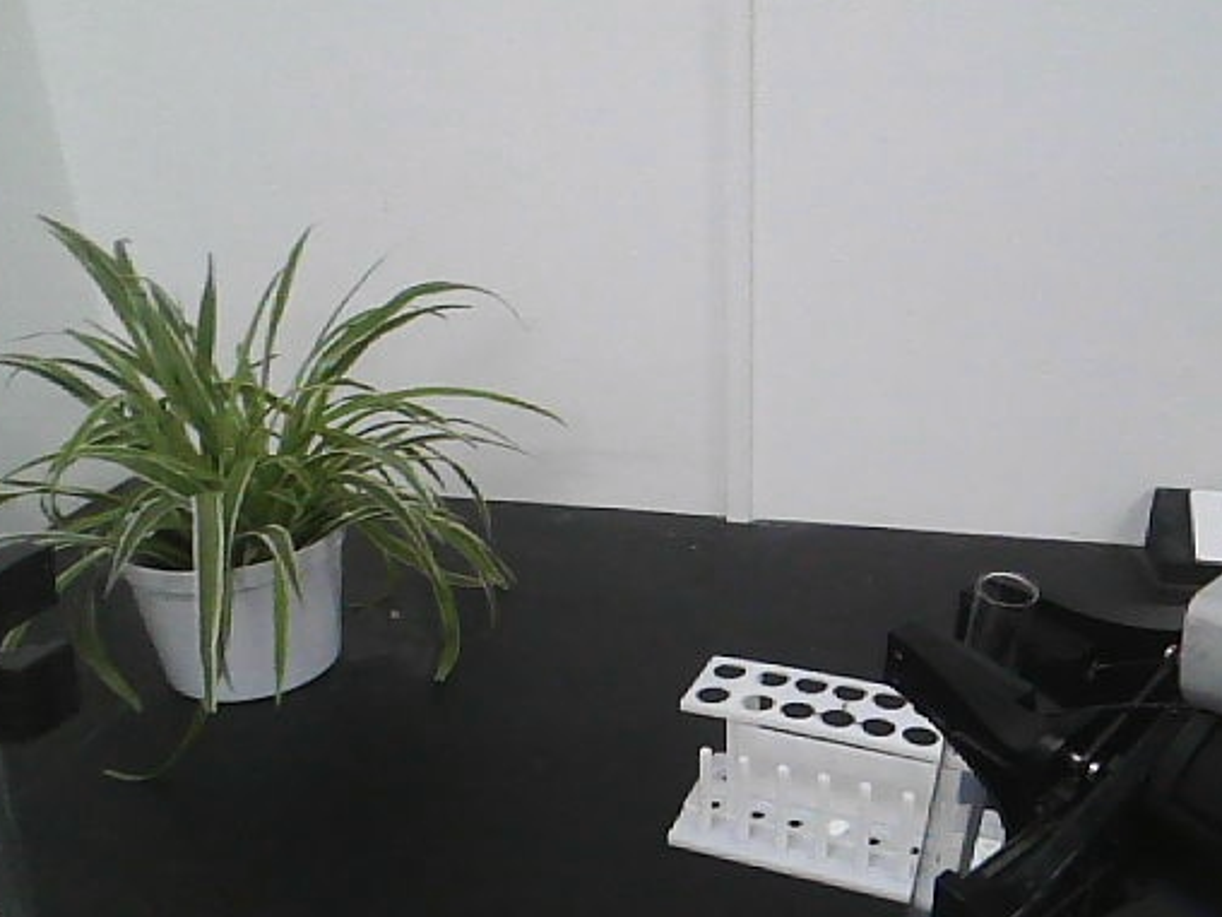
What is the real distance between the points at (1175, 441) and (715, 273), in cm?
50.7
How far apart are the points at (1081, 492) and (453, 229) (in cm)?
72.6
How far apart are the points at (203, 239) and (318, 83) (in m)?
0.233
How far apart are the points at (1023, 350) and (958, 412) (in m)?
0.092
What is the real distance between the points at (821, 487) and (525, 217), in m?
0.426
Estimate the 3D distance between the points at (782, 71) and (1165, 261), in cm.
41.6
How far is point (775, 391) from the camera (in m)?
1.270
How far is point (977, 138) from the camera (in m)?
1.138
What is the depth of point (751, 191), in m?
1.174
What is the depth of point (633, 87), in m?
1.172
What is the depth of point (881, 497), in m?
1.295
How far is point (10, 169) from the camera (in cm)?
117.9
